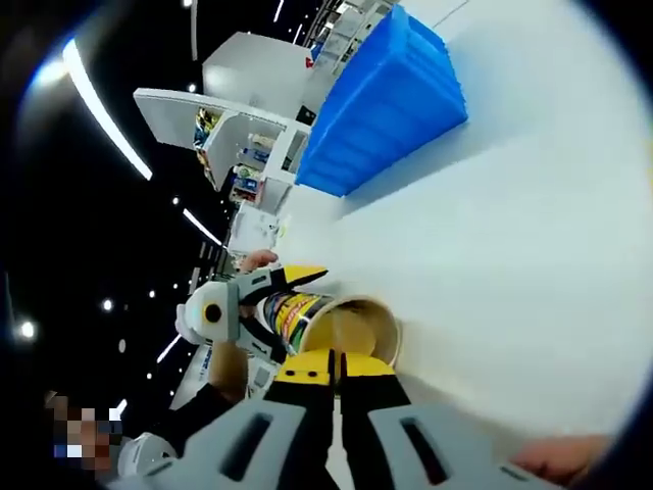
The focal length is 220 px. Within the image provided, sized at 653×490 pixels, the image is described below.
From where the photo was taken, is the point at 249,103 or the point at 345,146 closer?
the point at 345,146

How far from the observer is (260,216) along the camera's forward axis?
113.8 centimetres

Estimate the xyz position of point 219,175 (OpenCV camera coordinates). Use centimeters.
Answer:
(-83.1, -49.6, 129.2)

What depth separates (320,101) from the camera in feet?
8.031

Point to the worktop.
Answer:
[531,255]

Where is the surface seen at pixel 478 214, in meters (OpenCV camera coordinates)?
(0.081, -0.018, 0.104)

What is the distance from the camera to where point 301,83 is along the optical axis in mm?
2228

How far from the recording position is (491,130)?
0.321 ft

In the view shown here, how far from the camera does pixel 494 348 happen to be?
7.3 centimetres

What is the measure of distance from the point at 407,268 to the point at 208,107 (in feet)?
4.512

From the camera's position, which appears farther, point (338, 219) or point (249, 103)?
point (249, 103)

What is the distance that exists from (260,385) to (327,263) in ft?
5.616

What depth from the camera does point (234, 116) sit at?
95.5cm

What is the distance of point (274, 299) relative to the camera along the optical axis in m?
0.230

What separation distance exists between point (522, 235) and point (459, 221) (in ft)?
0.148

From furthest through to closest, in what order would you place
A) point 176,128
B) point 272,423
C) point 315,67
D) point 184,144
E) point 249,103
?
point 249,103 > point 315,67 > point 184,144 > point 176,128 > point 272,423

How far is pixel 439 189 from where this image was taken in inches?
5.45

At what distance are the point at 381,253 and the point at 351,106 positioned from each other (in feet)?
0.409
